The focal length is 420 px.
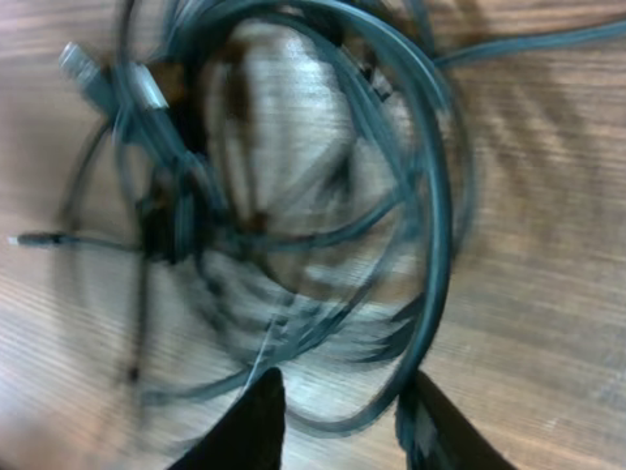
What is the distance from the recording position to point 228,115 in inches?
5.63

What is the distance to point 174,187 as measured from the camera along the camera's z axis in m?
0.164

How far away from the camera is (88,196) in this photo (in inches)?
7.68

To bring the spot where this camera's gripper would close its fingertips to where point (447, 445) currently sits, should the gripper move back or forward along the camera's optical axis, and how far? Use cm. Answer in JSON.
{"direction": "back", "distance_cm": 3.5}

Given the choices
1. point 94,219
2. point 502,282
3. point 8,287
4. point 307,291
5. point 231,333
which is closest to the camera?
point 502,282

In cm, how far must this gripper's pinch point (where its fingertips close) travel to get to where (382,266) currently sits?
4.7

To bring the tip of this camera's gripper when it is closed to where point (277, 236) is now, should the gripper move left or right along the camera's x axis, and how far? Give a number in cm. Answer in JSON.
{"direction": "left", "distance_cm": 2.0}

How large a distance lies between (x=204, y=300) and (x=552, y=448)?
5.33 inches

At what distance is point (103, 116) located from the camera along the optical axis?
6.80 inches

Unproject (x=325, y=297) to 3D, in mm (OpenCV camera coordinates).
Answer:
(5, 21, 147)

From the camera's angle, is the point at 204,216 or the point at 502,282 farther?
the point at 204,216

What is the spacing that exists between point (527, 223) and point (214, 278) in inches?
4.57

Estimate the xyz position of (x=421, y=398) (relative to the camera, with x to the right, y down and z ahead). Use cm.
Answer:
(2.0, 3.0, 7.6)

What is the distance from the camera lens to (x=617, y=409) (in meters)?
0.110

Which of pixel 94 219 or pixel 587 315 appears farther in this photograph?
pixel 94 219

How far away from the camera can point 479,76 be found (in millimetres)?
102

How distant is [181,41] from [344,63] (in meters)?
0.060

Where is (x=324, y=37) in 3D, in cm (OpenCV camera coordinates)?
(0.3, -5.5, 11.7)

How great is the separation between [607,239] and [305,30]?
0.098 metres

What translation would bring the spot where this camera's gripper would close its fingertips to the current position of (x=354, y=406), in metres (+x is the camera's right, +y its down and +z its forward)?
(0.008, 0.030, 0.063)

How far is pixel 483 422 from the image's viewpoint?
0.436 ft

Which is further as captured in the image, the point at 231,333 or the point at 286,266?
the point at 231,333

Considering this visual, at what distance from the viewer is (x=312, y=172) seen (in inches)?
5.26

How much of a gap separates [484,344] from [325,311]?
0.054 metres

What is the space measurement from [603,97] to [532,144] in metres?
0.018

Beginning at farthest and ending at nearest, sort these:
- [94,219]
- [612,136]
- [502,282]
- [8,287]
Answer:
[8,287], [94,219], [502,282], [612,136]

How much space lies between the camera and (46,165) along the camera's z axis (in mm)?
203
